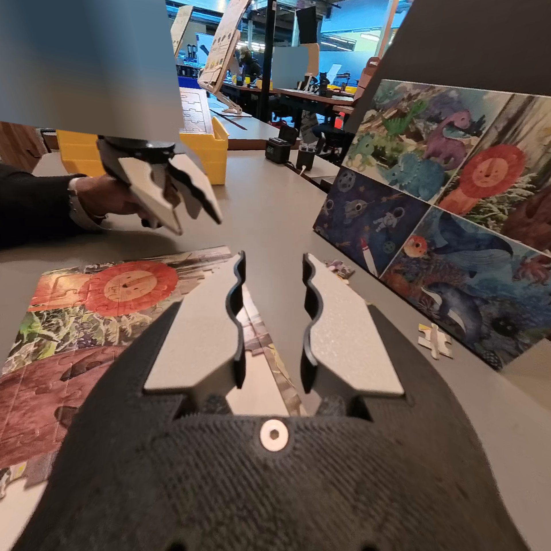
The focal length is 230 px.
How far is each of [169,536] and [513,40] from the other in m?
0.442

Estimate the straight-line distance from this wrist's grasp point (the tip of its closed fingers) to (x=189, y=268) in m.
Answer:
0.186

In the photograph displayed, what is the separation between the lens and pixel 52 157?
538 mm

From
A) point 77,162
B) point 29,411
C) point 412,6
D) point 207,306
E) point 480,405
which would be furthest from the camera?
point 77,162

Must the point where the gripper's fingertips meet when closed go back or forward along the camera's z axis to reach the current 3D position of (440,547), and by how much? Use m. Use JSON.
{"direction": "back", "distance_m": 0.116}

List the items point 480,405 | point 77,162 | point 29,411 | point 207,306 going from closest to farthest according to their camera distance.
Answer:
1. point 207,306
2. point 29,411
3. point 480,405
4. point 77,162

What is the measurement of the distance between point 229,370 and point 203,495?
0.030 m

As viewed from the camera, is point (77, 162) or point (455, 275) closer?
point (455, 275)

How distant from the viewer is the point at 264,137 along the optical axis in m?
0.841

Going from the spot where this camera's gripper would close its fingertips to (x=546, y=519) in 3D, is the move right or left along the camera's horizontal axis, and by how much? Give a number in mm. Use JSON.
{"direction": "right", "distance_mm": 179}

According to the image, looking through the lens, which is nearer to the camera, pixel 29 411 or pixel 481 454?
pixel 481 454

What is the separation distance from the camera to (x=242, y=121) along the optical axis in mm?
1043

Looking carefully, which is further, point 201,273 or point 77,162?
point 77,162

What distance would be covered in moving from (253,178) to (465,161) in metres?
0.445

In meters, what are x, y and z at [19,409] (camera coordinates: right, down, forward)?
(-0.186, 0.097, 0.167)

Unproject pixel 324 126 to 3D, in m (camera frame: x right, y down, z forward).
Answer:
(0.566, -1.733, 2.692)

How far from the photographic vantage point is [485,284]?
0.237 m

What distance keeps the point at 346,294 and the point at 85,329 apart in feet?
0.812

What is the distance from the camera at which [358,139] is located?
0.336m

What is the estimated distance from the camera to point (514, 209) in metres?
0.219

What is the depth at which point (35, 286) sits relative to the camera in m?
0.254

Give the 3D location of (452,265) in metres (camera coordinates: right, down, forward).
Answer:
(0.197, -0.012, 0.258)

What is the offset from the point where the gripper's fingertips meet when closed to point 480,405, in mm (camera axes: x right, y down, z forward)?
(182, 130, 53)

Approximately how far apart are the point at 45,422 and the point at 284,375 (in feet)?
0.581

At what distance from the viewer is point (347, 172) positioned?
1.159 feet

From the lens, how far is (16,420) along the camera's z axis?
16.2 centimetres

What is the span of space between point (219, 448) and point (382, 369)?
4.8cm
